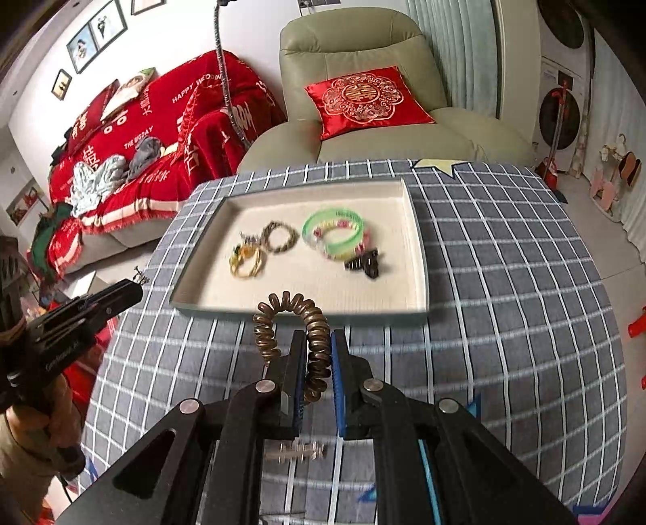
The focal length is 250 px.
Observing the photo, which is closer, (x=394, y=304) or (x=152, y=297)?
(x=394, y=304)

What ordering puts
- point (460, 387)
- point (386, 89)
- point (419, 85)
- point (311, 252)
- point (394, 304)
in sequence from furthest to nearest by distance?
point (419, 85)
point (386, 89)
point (311, 252)
point (394, 304)
point (460, 387)

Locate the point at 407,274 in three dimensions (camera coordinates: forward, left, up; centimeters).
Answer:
(26.3, -10.0, 0.1)

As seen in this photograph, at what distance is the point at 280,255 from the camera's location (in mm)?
315

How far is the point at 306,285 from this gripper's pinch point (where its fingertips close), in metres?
0.15

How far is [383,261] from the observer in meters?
0.28

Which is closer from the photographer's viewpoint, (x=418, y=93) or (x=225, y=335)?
(x=225, y=335)

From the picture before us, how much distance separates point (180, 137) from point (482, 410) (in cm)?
132.2

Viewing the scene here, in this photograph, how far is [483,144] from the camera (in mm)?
548

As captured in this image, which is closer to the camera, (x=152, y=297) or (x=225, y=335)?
(x=225, y=335)

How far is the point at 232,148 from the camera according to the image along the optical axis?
793 millimetres

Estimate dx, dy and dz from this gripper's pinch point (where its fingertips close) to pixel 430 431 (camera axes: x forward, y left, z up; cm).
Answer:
(-7.2, -3.2, -0.9)

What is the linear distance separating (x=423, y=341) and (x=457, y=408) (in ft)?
0.56

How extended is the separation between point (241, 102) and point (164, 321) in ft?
3.72

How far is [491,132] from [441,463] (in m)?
0.91

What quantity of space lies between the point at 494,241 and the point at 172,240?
51.7cm

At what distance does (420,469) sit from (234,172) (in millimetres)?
989

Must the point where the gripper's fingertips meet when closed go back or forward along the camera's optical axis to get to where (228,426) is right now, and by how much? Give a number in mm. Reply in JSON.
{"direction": "back", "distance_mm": 75}

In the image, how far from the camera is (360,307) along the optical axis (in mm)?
250

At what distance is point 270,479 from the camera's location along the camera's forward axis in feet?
0.54

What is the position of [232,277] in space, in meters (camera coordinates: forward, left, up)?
(0.312, 0.110, -0.002)

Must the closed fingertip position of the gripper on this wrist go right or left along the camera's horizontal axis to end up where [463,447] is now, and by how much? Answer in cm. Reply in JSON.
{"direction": "right", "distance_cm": 3.6}

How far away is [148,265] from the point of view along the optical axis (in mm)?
374

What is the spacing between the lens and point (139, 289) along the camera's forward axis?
0.17 m

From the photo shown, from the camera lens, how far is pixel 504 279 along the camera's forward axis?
0.23 metres

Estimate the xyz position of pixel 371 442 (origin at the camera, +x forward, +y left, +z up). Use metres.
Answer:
(0.172, -0.047, -0.140)

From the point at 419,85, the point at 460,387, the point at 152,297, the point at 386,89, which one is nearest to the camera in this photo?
the point at 460,387
